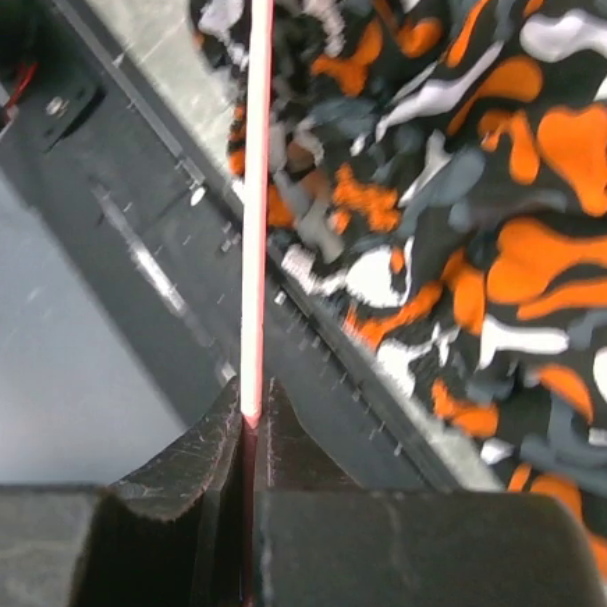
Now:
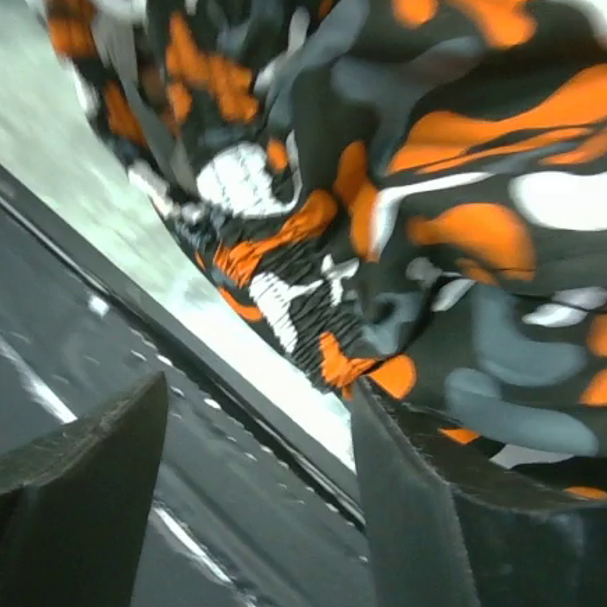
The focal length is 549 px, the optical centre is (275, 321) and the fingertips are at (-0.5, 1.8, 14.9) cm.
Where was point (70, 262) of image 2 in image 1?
[175, 153]
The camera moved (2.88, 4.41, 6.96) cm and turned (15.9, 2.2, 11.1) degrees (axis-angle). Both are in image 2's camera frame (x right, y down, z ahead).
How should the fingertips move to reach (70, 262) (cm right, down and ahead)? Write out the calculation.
In image 1: (175, 153)
Lens distortion: small
Without the rotation = (175, 153) rotated by (-15.9, -2.2, -11.1) degrees = (142, 332)
Shift in x = 142 − 70 = 72 px
Pixels from centre = 142 − 275 = -133 px
Depth = (focal length × move right − pixels from centre × move ahead) ÷ shift = (549 × 2.88 − (-133) × 6.96) ÷ 72 = (1581.12 − (-925.68)) ÷ 72 = 2506.8 ÷ 72 = 34.8 cm
Right of the camera = (x − centre x) × depth ÷ focal length = (70 − 275) × 34.8 ÷ 549 = -13.0 cm
Down from the camera = (y − centre y) × depth ÷ focal length = (262 − 321) × 34.8 ÷ 549 = -3.7 cm
From the fingertips = (right, down, depth) − fingertips = (-13.0, -3.7, 34.8) − (-0.5, 1.8, 14.9) = (-12.5, -5.5, 19.9) cm
Between the fingers? no
